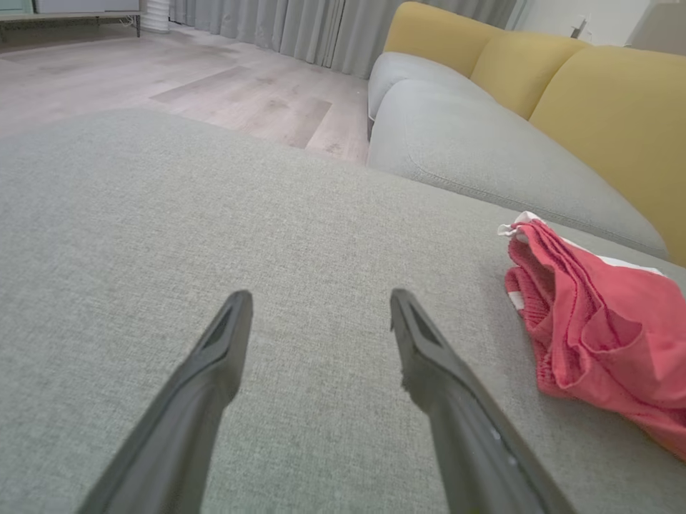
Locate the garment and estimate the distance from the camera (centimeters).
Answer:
[612,335], 18.1 centimeters

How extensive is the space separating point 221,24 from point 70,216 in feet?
12.60

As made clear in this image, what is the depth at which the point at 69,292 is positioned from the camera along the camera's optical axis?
172 mm

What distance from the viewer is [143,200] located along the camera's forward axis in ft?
0.81

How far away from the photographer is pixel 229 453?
5.44 inches

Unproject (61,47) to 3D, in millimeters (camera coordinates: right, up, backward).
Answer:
(-1502, 1130, -1754)

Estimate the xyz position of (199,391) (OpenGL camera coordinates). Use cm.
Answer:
(-3.0, -2.8, -6.9)

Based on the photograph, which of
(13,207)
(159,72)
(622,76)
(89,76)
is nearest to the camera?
(13,207)

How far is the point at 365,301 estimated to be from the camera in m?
0.22

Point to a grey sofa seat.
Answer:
(469,143)

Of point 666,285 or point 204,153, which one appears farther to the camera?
point 204,153

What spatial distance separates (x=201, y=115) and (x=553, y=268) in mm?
1570

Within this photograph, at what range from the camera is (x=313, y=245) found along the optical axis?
0.26 m

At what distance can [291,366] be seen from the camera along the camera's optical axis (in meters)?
0.17

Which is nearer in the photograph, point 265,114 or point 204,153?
point 204,153

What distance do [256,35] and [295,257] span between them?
376.2 centimetres

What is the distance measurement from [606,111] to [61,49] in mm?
2429

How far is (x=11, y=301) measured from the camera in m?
0.16

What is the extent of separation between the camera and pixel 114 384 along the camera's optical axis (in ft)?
0.48
